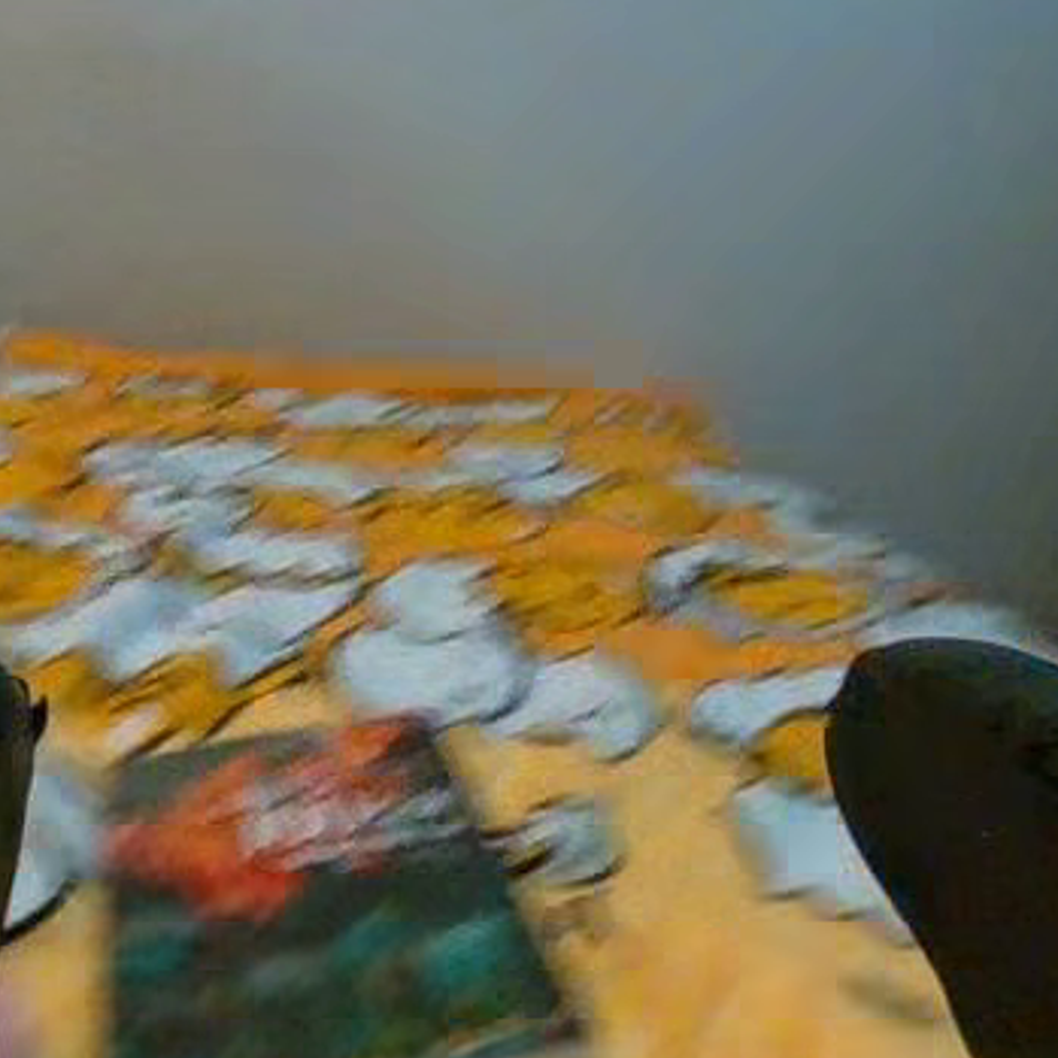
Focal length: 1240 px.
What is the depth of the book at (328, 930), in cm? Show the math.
Physical size ≈ 13.1 cm
Opposite edges: (114, 969), (514, 898)
Size in the image = √((514 - 114)² + (969 - 898)²) = 406 px
Distance = focal length · physical size / size in the image = 1240 · 13.1 / 406 = 40.0 cm
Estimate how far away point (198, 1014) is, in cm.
37.3
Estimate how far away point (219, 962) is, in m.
0.391
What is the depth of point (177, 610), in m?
0.724
